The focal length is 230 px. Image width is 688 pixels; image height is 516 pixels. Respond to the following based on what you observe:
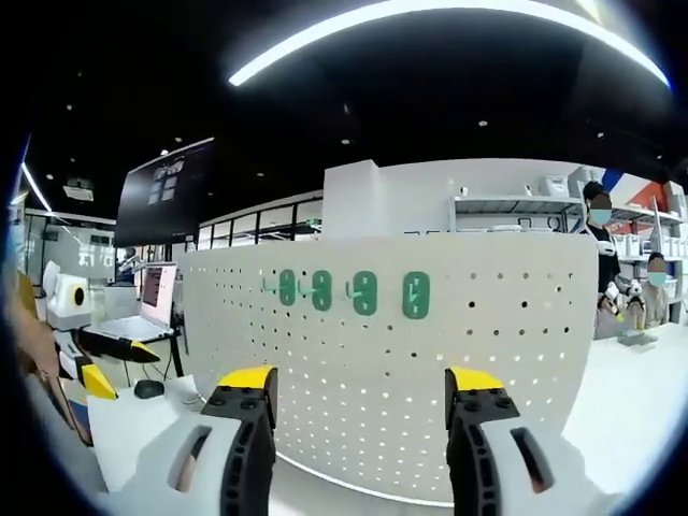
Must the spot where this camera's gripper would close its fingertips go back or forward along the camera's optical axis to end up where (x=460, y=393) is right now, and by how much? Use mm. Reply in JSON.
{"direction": "back", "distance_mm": 53}

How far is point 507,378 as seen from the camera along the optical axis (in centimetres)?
16.1

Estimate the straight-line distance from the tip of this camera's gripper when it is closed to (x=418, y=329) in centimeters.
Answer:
8.9

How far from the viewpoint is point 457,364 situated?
18.4 cm

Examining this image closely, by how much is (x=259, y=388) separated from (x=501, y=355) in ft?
0.651

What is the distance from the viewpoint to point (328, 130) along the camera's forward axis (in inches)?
98.55

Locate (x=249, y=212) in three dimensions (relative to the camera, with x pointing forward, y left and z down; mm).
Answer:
(4804, 2474, -1209)

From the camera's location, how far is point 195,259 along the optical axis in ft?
1.305

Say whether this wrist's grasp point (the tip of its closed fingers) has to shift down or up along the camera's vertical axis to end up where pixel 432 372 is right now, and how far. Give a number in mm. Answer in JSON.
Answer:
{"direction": "down", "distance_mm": 50}

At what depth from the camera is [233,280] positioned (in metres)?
0.324

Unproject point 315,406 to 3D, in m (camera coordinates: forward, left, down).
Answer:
(0.250, 0.053, 0.186)

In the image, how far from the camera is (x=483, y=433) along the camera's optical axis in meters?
0.045

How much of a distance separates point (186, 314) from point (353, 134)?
281.9 centimetres

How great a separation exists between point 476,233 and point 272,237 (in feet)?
15.194

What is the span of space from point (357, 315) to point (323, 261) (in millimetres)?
70

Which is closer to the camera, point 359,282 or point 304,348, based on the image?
point 359,282

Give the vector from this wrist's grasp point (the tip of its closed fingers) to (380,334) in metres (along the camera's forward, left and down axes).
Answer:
(0.091, -0.013, 0.015)

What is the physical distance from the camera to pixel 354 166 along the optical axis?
115.29 inches

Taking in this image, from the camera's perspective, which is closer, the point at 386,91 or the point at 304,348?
the point at 304,348

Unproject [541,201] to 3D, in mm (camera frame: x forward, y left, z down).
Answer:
(1661, -1864, -630)

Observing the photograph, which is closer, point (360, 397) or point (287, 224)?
point (360, 397)

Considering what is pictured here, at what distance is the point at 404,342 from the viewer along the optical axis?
0.681 ft

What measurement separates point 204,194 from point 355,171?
8.559ft

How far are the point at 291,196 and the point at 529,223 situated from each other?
13.032ft

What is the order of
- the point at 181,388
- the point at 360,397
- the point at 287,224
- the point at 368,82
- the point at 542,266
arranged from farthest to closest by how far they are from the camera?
the point at 287,224, the point at 368,82, the point at 181,388, the point at 360,397, the point at 542,266

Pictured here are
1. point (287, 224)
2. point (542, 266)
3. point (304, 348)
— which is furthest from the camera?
point (287, 224)

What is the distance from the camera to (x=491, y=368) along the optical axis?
169mm
